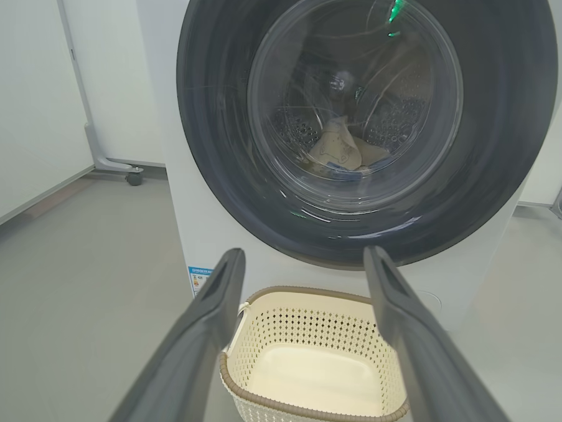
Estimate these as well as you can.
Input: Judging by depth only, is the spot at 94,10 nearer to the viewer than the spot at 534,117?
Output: nope
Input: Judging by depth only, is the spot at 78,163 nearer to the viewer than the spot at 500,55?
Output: nope
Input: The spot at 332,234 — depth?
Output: 47 centimetres
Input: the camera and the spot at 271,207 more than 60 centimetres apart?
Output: nope
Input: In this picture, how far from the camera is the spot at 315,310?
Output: 54 centimetres
